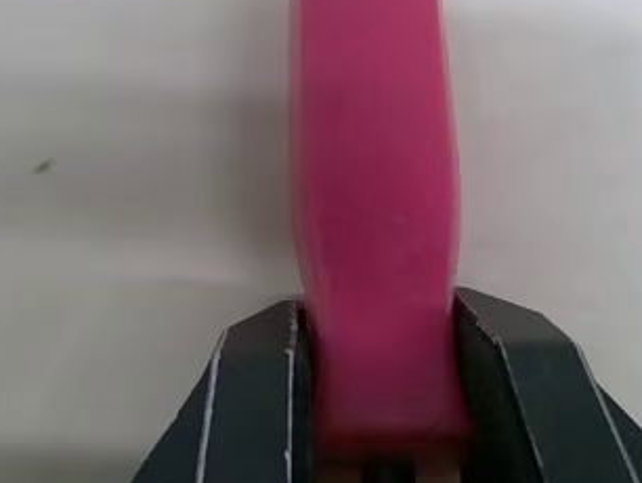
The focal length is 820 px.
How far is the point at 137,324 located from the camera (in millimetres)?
106

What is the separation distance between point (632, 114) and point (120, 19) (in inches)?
3.13

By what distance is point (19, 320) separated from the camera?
4.13 inches

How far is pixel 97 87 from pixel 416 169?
5.3cm

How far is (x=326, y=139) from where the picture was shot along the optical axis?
9.8 cm

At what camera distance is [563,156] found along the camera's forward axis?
0.121 meters

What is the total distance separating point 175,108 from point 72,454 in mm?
52

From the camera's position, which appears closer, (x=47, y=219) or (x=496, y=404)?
(x=496, y=404)

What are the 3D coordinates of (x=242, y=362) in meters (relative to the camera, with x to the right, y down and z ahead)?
(-0.008, 0.011, 0.076)

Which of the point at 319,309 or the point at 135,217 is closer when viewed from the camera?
the point at 319,309

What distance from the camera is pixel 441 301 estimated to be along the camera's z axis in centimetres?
8.8

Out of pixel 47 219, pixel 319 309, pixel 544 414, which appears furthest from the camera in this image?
pixel 47 219

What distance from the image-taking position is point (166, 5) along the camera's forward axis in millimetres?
129

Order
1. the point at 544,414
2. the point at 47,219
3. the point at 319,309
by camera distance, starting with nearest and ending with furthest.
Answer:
the point at 544,414 < the point at 319,309 < the point at 47,219

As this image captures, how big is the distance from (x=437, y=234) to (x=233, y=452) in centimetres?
3.8

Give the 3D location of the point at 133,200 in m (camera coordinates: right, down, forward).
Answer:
(-0.026, -0.006, 0.114)

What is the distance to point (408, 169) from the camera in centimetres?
9.6

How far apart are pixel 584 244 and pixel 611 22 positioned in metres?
0.042

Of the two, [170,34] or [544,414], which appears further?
[170,34]

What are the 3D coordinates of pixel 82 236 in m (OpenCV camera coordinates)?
(-0.033, -0.001, 0.111)

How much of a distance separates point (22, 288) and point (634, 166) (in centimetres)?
8.8

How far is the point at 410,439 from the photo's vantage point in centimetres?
8.0

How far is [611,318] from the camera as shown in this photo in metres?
0.110
